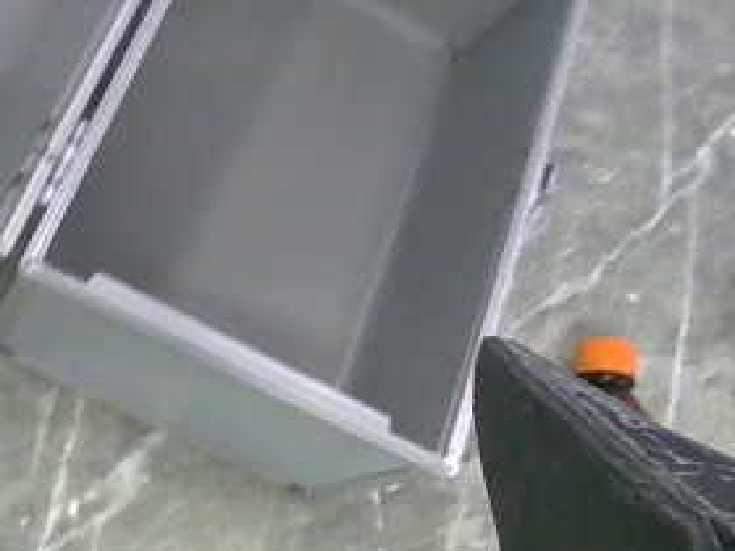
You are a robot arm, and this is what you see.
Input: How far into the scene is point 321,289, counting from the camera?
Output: Somewhere near 0.478 meters.
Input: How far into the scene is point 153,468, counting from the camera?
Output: Somewhere near 0.422 meters.
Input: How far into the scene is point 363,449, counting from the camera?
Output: Somewhere near 0.355 meters.
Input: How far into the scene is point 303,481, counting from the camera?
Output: Somewhere near 0.426 meters.
